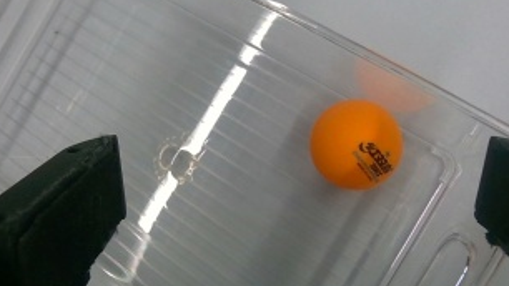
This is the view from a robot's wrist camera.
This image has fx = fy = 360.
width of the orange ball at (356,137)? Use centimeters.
~3.8 cm
